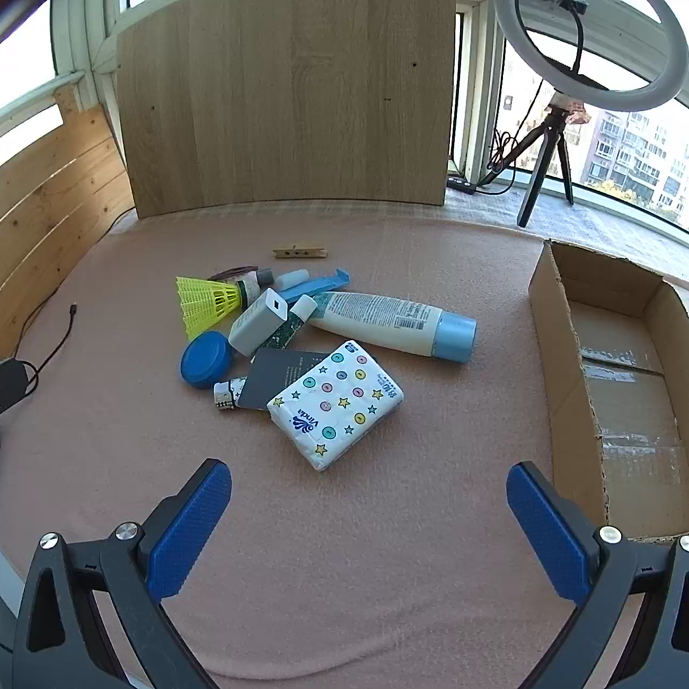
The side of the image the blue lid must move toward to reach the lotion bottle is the right.
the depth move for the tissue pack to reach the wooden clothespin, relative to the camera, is farther
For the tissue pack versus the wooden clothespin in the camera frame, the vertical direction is down.
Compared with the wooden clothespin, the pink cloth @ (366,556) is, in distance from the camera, closer.
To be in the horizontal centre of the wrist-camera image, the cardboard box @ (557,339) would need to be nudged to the left.
